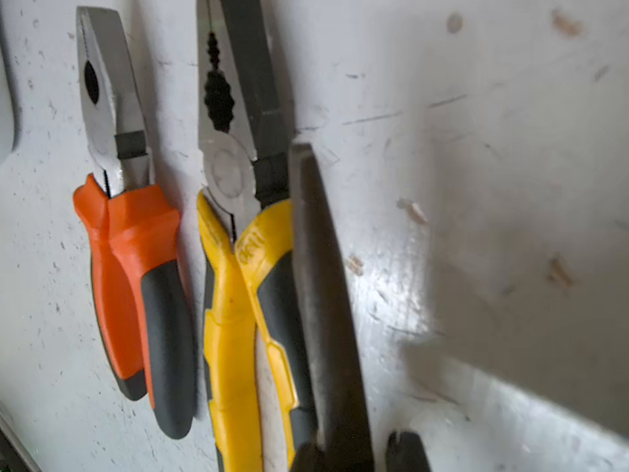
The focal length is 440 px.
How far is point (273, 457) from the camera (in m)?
0.17
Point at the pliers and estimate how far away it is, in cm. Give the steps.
Location: (127, 215)
Opposite edges: (84, 6), (174, 438)
Size in pixels = √((174 - 84)² + (438 - 6)²) = 441 px
Physical size ≈ 15.5 cm
Distance from the camera = focal length × physical size / size in pixels = 440 × 15.5 / 441 = 15.5 cm
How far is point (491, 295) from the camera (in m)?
0.10
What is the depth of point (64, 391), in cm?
29.3
